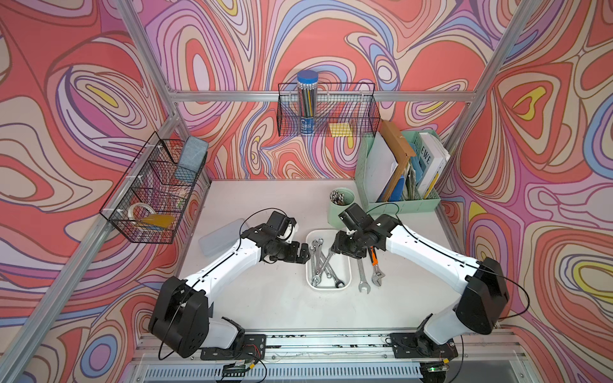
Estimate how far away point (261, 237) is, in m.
0.606
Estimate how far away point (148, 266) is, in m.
0.821
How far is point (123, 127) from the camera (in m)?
0.703
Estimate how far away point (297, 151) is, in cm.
113.8
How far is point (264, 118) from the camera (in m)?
1.011
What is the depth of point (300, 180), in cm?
127.0
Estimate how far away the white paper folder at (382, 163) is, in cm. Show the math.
Real size ≈ 23.3 cm
Edge pixels: (382, 135), (382, 191)
Size in pixels = 191 - 135 = 56 px
Focal length ≈ 230 px
Depth = focal length · real size / size in pixels = 230 · 23.3 / 56 = 95.7 cm
